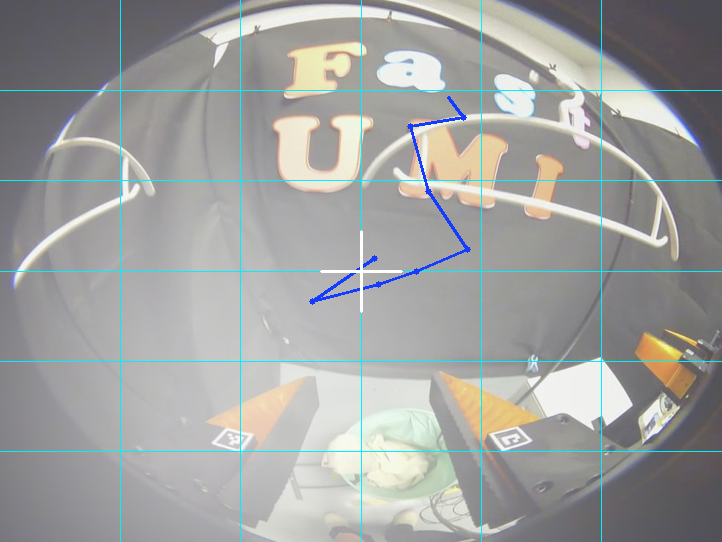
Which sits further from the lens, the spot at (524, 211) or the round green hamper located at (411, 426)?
spot at (524, 211)
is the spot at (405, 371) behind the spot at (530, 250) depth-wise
yes
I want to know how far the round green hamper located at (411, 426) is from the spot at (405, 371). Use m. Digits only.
0.672
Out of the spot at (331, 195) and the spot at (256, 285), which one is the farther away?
spot at (256, 285)
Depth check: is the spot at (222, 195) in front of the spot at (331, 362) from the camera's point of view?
yes
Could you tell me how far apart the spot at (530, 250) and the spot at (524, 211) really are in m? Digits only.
0.215
